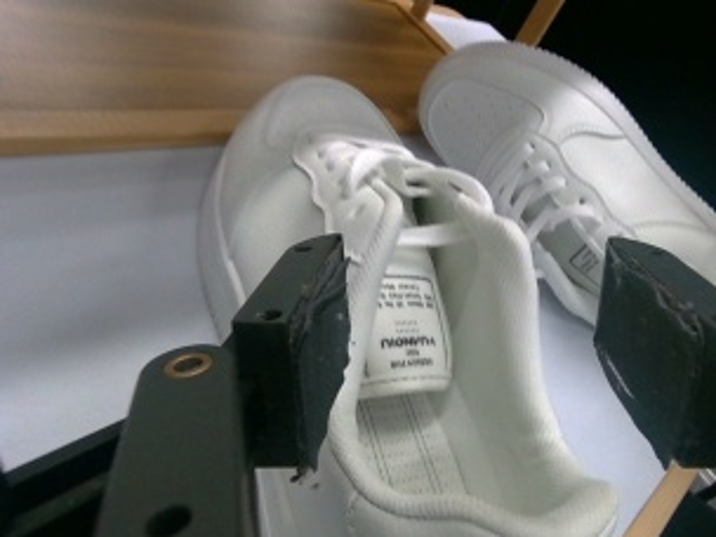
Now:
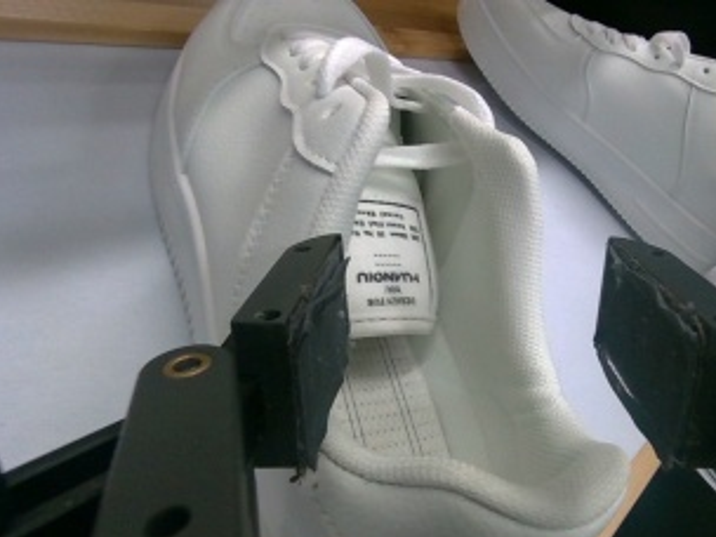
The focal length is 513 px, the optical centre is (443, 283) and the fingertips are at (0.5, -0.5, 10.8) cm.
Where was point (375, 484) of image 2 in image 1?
[404, 518]
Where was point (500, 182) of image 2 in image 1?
[499, 256]
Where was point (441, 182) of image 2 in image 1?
[450, 258]
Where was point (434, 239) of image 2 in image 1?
[447, 307]
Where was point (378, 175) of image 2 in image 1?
[397, 253]
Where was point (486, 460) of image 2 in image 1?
[499, 499]
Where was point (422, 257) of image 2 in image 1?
[437, 323]
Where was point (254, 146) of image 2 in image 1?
[292, 236]
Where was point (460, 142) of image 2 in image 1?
[464, 222]
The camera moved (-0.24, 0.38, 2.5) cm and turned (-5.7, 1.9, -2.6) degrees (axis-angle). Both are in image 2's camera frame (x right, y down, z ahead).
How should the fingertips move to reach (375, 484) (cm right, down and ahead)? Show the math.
Match in image 1: (404, 518)
Lens distortion: small
Corrected for the turn = (404, 518) rotated by (5.7, -1.9, 2.6) degrees = (380, 457)
Parallax in y = 457 - 484 = -27 px
Pixels from centre = 457 - 283 = 174 px
Depth = (focal length * move down - pixels from centre * move ahead) / parallax = (513 * 0.38 - 174 * 2.5) / (-27) = (194.94 - 435) / (-27) = -240.06 / (-27) = 8.9 cm
Right of the camera = (x - centre x) * depth / focal length = (375 - 443) * 8.9 / 513 = -1.2 cm
Down from the camera = (y - centre y) * depth / focal length = (484 - 283) * 8.9 / 513 = 3.5 cm
Offset = (right, down, depth) - fingertips = (-1.2, 3.5, 8.9) - (0.5, -0.5, 10.8) = (-1.7, 4.0, -1.9) cm
Between the fingers? no
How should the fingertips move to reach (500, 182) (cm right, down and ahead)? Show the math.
Match in image 1: (499, 256)
Lens distortion: small
Corrected for the turn = (499, 256) rotated by (5.7, -1.9, 2.6) degrees = (485, 207)
Parallax in y = 207 - 182 = 25 px
Pixels from centre = 207 - 283 = -76 px
Depth = (focal length * move down - pixels from centre * move ahead) / parallax = (513 * 0.38 - (-76) * 2.5) / 25 = (194.94 - (-190)) / 25 = 384.94 / 25 = 15.4 cm
Right of the camera = (x - centre x) * depth / focal length = (500 - 443) * 15.4 / 513 = 1.7 cm
Down from the camera = (y - centre y) * depth / focal length = (182 - 283) * 15.4 / 513 = -3.0 cm
Offset = (right, down, depth) - fingertips = (1.7, -3.0, 15.4) - (0.5, -0.5, 10.8) = (1.2, -2.5, 4.6) cm
Between the fingers? no
